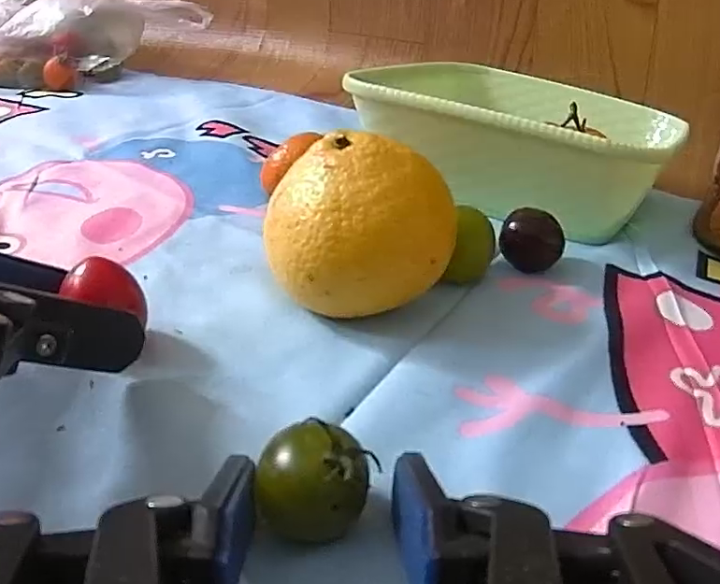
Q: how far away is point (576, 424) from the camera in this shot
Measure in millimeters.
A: Close to 192 mm.
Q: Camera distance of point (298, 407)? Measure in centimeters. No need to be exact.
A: Approximately 19 cm.
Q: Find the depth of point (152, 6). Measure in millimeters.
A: Approximately 556 mm.
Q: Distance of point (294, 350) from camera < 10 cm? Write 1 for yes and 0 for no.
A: 0
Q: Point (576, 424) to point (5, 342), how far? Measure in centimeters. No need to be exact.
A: 15 cm or so.
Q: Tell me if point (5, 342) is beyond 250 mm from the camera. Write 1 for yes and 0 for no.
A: 0
